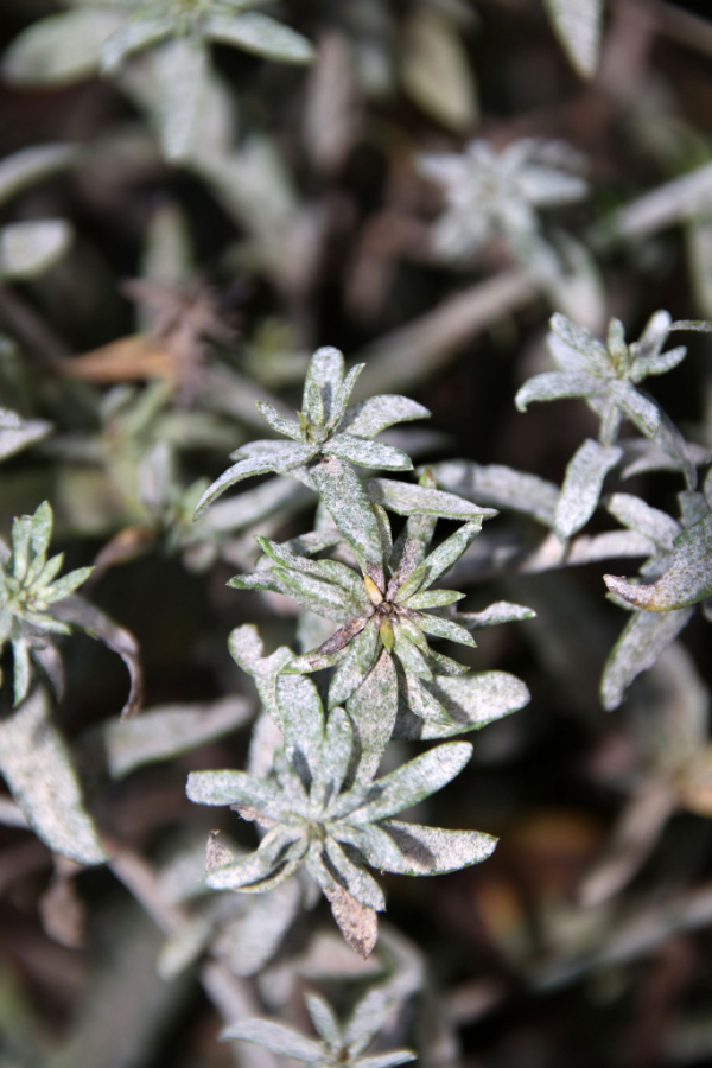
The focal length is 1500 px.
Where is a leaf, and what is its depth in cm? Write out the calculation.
Pixel: (171, 732)
Endpoints: (107, 752), (250, 706)
Apparent size = √((250 − 107)² + (752 − 706)²) = 150 px
True size ≈ 2.1 cm
Distance = focal length × true size ÷ apparent size = 1500 × 2.1 ÷ 150 = 21.0 cm
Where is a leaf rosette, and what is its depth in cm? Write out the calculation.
Pixel: (336, 815)
Endpoints: (189, 782), (490, 851)
Apparent size = √((490 − 189)² + (851 − 782)²) = 309 px
True size ≈ 3.5 cm
Distance = focal length × true size ÷ apparent size = 1500 × 3.5 ÷ 309 = 17.0 cm
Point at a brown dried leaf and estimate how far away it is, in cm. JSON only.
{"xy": [354, 920], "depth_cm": 17.1}
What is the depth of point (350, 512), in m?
0.166
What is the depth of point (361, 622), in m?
0.168
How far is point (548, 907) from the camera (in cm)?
27.5
